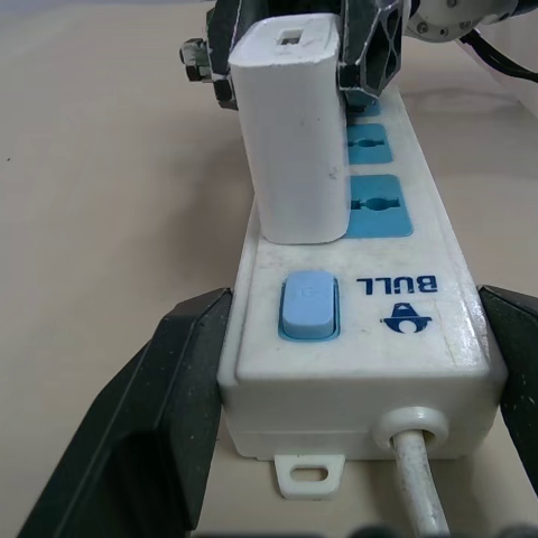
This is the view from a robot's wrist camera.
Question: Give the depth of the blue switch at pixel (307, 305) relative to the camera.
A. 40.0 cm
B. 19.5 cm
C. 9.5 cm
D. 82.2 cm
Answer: C

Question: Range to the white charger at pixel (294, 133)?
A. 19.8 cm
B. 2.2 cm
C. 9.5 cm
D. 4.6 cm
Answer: C

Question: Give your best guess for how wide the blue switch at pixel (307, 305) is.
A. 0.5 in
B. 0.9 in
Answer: A

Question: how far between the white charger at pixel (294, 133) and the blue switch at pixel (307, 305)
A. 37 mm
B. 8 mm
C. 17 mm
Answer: A

